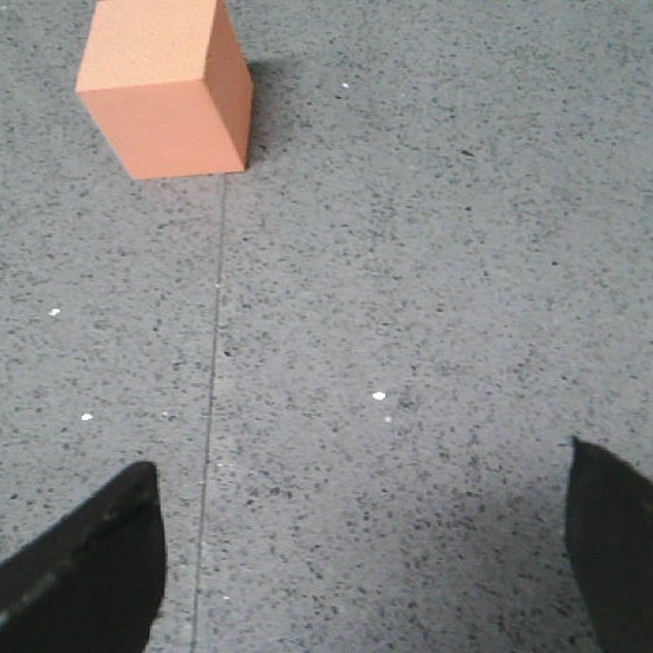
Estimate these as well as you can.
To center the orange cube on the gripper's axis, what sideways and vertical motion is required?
Slide 8.7 centimetres left and 6.1 centimetres up.
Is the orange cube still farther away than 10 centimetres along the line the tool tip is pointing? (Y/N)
Y
